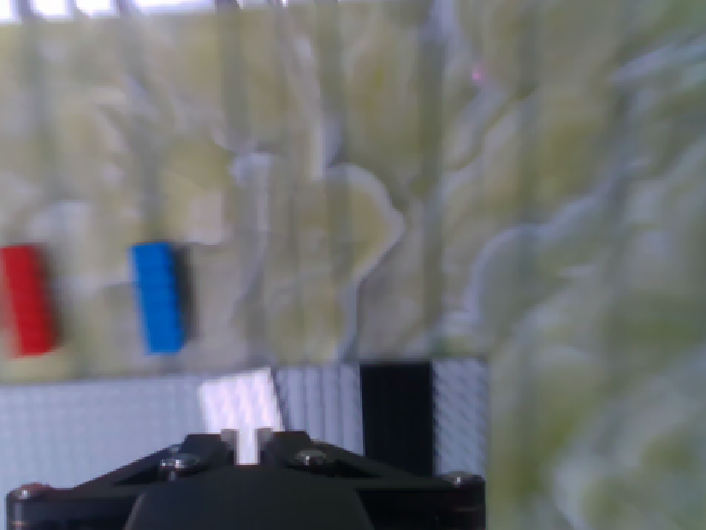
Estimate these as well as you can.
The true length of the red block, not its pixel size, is 54 millimetres.
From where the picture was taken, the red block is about 326 millimetres away.
